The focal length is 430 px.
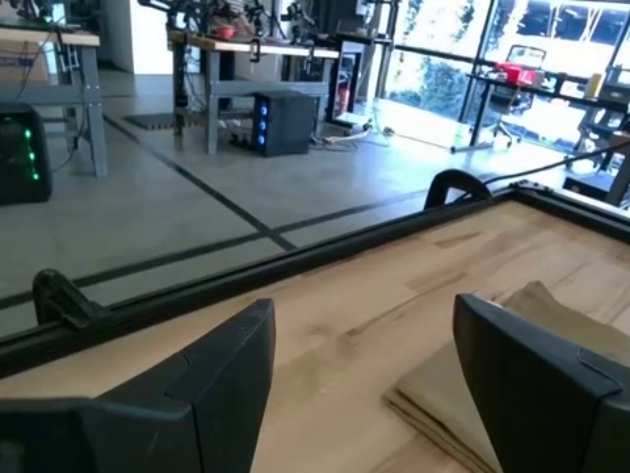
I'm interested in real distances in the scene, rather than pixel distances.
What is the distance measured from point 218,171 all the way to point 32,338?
114.17 inches

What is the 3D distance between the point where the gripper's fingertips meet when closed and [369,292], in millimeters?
328

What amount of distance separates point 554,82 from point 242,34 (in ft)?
9.047

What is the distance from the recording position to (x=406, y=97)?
4.952 metres

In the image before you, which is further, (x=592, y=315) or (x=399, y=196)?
(x=399, y=196)

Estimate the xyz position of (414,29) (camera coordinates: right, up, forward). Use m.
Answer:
(1.091, 2.277, 4.662)

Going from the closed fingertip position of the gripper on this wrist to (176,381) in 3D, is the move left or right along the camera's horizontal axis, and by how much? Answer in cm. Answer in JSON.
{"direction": "left", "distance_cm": 3.3}

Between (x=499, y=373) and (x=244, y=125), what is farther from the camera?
(x=244, y=125)

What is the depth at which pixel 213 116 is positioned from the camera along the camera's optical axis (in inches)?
133.38

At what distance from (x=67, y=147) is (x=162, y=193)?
963mm

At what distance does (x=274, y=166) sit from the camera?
3380mm

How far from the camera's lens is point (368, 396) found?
31.0 centimetres

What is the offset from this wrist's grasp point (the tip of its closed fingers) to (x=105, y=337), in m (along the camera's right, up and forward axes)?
(-0.170, -0.055, 0.213)

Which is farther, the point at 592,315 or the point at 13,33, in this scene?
the point at 13,33

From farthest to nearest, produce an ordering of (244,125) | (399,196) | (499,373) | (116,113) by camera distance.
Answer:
(116,113) > (244,125) > (399,196) > (499,373)

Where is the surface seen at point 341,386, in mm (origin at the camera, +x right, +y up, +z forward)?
(20, -112, 315)

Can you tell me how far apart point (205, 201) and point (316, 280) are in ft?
7.545

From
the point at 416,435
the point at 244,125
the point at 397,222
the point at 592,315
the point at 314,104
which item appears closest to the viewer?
the point at 416,435

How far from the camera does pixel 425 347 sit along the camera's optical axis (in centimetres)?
36.7

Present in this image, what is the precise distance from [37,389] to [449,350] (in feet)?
0.976

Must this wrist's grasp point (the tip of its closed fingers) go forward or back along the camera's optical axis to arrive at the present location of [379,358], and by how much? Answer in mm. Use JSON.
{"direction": "forward", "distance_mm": 239}

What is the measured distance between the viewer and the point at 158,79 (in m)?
5.516

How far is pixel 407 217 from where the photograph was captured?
58.8 cm

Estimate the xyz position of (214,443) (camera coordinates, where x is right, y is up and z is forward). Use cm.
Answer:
(-1.6, -3.2, 6.5)

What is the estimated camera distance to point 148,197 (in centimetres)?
255.7

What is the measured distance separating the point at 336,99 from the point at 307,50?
1036mm

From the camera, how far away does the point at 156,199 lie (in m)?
2.551
